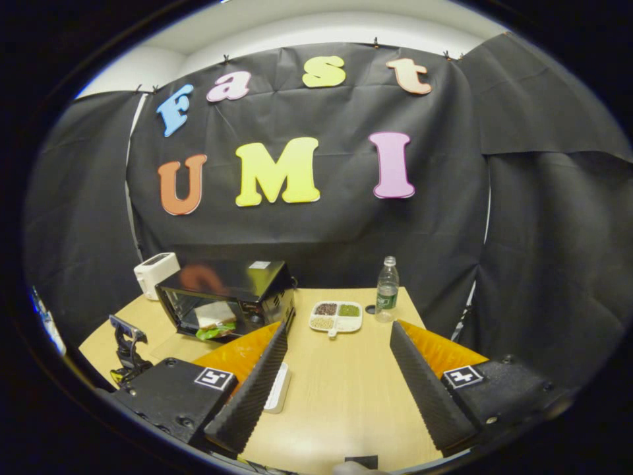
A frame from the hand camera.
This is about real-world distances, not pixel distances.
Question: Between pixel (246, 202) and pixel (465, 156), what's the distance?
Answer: About 94.0 cm apart.

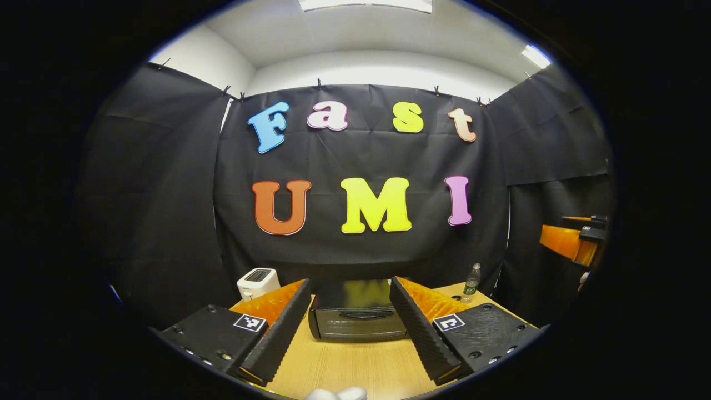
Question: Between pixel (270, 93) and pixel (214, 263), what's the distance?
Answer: About 121.6 cm apart.

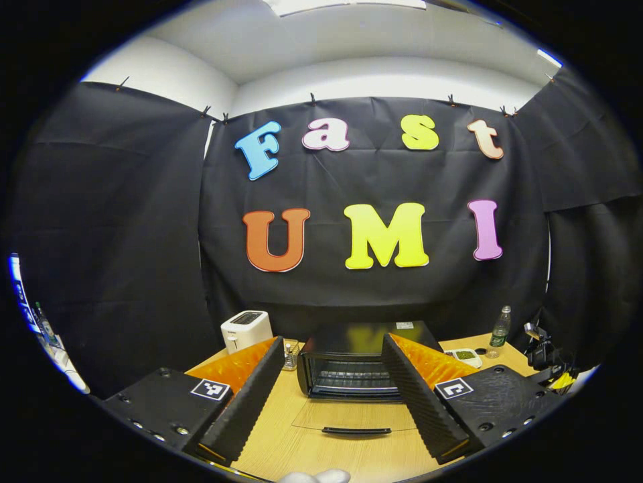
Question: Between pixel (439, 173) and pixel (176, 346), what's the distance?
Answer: About 146.4 cm apart.

